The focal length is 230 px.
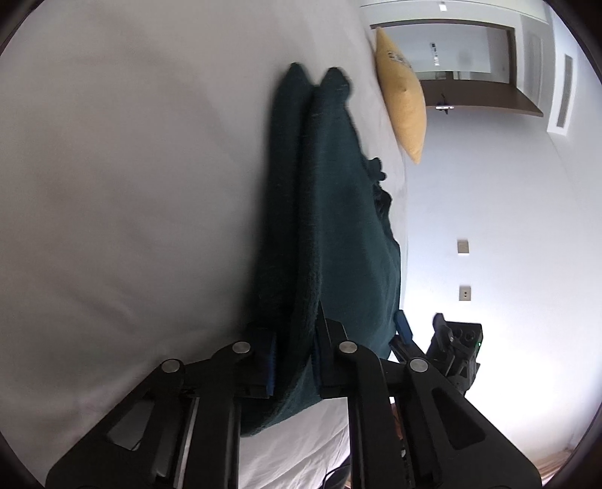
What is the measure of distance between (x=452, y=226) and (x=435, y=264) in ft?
1.15

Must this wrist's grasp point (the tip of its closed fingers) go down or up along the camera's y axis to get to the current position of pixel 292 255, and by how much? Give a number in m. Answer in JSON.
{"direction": "up", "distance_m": 0.031}

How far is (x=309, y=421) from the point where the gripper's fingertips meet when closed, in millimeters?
135

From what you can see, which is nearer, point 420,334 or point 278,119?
point 278,119

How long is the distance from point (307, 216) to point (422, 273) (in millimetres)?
1730

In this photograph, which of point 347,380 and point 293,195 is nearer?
point 347,380

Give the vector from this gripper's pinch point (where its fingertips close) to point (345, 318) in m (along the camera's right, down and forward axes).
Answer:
(0.038, 0.020, 0.039)

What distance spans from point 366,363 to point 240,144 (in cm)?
10.8

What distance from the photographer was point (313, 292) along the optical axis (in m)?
0.10

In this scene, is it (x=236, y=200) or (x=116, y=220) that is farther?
(x=236, y=200)

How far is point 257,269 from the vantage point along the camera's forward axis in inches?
4.52

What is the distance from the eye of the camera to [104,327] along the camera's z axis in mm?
50

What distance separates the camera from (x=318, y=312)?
0.351ft

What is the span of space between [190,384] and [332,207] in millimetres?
135

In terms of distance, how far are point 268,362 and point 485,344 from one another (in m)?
1.86

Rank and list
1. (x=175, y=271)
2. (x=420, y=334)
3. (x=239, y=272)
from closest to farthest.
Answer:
(x=175, y=271) < (x=239, y=272) < (x=420, y=334)

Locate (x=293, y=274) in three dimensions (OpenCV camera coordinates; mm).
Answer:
(-1, 13, 108)

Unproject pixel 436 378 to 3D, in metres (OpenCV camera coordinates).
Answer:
(0.048, 0.045, 0.059)

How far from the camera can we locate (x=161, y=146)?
0.221 ft

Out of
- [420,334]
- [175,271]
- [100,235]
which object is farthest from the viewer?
[420,334]

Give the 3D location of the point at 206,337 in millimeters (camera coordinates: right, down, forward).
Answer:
(-38, 39, 88)

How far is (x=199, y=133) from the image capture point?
8.1 centimetres

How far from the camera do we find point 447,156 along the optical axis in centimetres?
168.8

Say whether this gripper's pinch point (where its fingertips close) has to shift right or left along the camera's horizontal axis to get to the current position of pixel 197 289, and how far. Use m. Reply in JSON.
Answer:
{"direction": "left", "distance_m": 0.039}

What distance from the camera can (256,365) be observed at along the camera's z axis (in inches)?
2.99

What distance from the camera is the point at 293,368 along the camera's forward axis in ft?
0.30

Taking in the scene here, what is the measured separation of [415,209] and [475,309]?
0.94 m
